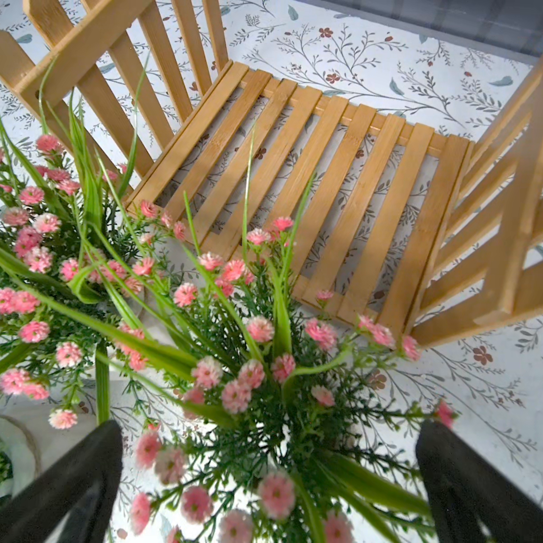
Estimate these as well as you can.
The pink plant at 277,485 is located 1.1 centimeters from the end effector's fingertips.
